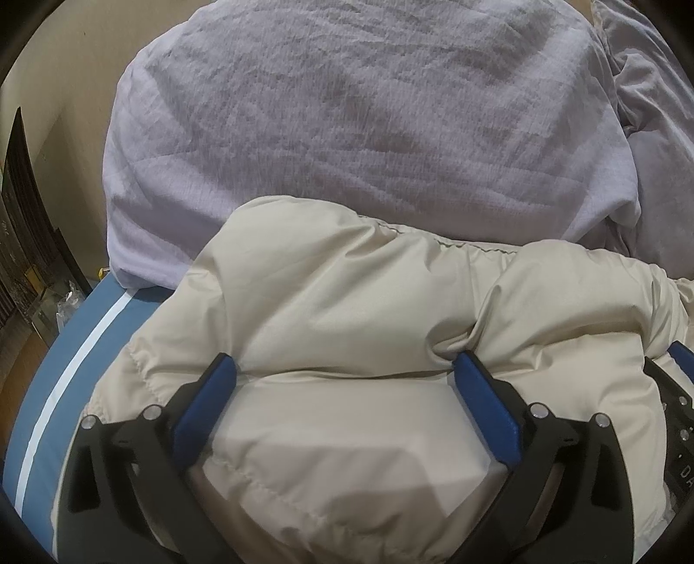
<question>Compute the depth of the crumpled lilac duvet at x=347, y=109 in camera coordinates. Give it in centimeters.</question>
<answer>13.6</answer>
<question>What distance separates the point at x=286, y=166 from the camera in centimeters?</question>
<answer>15.8</answer>
<question>What depth does the camera see the point at x=295, y=468 at in centimeters?</question>
<answer>7.4</answer>
<question>The point at x=416, y=64 to the crumpled lilac duvet at x=347, y=109, how far in centimeters?</question>
<answer>5.5</answer>
<question>Where along the depth axis is the point at x=317, y=339, counting from the camera in centimeters?</question>
<answer>10.2</answer>
<question>What's the range from the camera to the point at x=416, y=64 in centimeters?</question>
<answer>11.9</answer>
